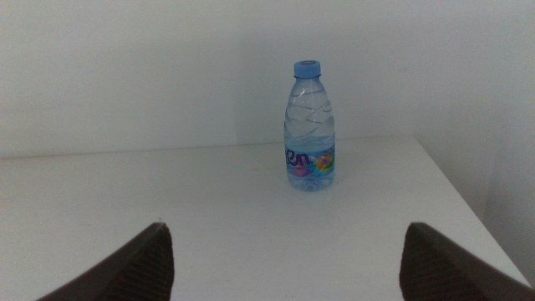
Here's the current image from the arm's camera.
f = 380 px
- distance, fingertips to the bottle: 0.353 m
